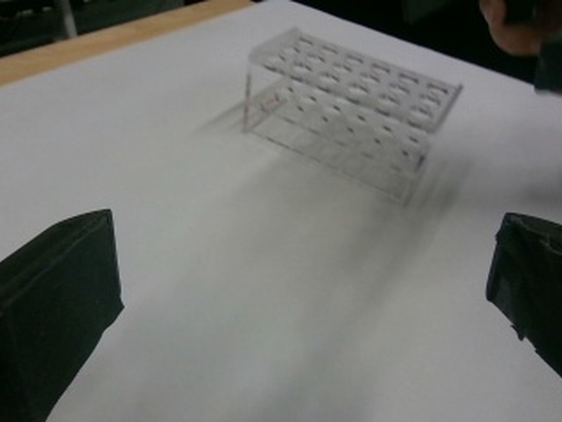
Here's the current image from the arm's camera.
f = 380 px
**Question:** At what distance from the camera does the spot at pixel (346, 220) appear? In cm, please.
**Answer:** Its depth is about 28.6 cm.

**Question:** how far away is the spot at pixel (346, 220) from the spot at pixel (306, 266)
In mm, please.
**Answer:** Approximately 56 mm.

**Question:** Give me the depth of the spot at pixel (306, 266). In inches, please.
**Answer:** It's 9.9 in away.

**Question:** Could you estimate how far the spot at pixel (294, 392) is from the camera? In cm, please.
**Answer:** Estimated at 19.2 cm.

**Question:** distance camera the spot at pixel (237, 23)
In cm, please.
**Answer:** Its depth is about 53.0 cm.

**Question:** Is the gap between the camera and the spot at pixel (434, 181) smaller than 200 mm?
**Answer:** nope

